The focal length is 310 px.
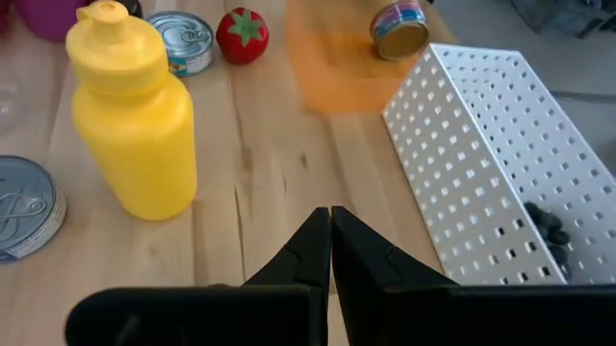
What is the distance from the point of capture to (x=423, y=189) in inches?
14.51

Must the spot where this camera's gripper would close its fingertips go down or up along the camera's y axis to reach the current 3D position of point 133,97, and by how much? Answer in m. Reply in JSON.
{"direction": "up", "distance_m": 0.060}

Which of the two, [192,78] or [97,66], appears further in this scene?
[192,78]

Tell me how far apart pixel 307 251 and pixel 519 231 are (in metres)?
0.258

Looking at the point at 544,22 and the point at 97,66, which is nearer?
the point at 97,66

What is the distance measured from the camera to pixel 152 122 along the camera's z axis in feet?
0.637

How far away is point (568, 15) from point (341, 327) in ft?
12.256

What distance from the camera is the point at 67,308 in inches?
9.65

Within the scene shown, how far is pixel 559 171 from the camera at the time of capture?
35.2 cm

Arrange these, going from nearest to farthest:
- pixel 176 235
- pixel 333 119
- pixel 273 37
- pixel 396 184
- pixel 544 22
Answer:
pixel 176 235
pixel 396 184
pixel 333 119
pixel 273 37
pixel 544 22

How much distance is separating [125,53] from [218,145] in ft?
0.648

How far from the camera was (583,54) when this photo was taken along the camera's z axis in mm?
2730

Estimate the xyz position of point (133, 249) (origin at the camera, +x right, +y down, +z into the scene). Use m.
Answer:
(-0.155, 0.071, 0.279)

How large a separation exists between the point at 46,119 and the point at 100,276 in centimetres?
17.9

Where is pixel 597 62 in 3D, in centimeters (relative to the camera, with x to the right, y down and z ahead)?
(253.9, -93.8, 270.6)

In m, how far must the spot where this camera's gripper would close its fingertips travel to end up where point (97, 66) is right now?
0.146

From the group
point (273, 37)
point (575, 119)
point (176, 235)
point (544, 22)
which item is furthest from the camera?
point (544, 22)

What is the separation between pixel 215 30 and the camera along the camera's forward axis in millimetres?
449

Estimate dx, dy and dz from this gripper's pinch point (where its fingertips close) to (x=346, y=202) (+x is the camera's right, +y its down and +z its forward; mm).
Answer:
(35, 18, 251)

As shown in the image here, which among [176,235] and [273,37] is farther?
[273,37]

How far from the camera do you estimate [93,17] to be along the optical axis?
0.152m

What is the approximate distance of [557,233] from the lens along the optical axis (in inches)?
13.06

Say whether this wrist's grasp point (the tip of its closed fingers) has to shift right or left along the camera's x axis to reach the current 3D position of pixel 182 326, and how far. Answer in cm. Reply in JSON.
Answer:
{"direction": "left", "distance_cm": 2.4}

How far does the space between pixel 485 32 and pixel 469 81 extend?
2.591 meters

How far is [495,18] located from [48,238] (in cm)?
330.6

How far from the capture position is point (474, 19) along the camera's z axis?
2.543 m

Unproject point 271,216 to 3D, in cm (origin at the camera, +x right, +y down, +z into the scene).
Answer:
(-3.6, 4.8, 32.9)
